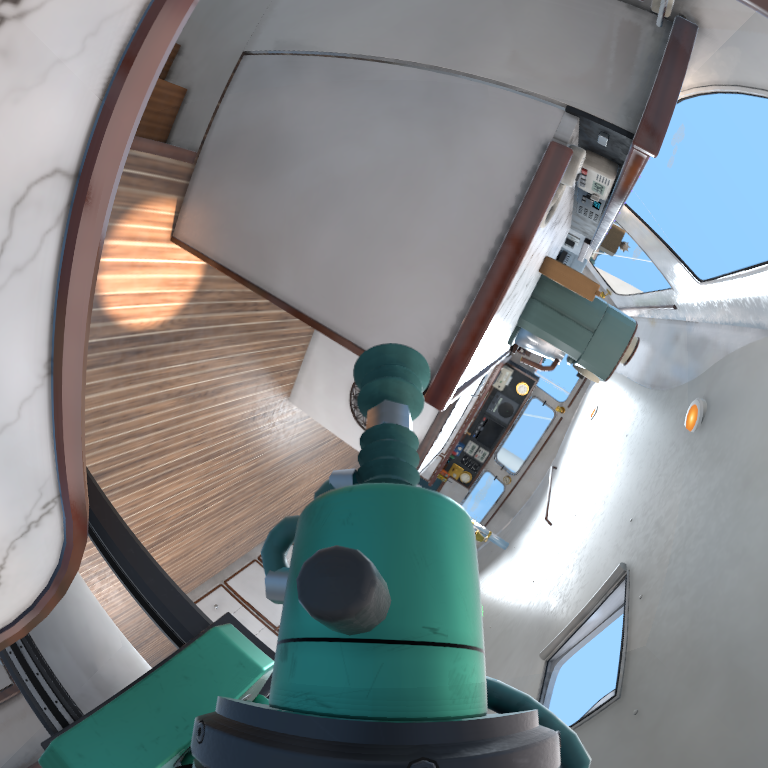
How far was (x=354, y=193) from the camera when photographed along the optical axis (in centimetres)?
76.9

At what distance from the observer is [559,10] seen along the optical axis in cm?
47.5

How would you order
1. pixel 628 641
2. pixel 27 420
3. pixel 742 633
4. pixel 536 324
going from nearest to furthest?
pixel 27 420 < pixel 742 633 < pixel 628 641 < pixel 536 324

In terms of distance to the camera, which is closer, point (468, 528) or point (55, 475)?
point (468, 528)

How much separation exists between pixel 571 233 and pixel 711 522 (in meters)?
1.359

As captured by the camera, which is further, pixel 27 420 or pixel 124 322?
pixel 124 322

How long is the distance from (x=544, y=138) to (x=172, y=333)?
1.318 metres

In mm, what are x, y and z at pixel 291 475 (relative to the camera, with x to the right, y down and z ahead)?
(-746, 738, 3005)

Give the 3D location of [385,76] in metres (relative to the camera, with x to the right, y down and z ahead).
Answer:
(0.003, -0.692, 0.680)

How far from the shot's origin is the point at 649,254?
5.531 ft

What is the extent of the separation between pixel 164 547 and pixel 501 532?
4057 millimetres

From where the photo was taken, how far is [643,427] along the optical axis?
5.645ft

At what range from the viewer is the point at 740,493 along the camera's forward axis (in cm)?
69.3

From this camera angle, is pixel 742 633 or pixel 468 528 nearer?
pixel 468 528

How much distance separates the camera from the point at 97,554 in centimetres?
138.4

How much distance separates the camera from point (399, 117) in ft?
2.264

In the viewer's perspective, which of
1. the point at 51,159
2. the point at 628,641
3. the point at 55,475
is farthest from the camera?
the point at 628,641

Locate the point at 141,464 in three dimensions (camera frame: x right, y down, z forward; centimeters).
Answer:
(-106.4, 35.3, 144.6)

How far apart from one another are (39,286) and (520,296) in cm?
110.0

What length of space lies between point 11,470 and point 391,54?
96.8 cm

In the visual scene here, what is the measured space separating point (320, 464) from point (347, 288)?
285.1cm

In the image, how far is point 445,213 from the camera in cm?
69.6

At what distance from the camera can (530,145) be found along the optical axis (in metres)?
0.596
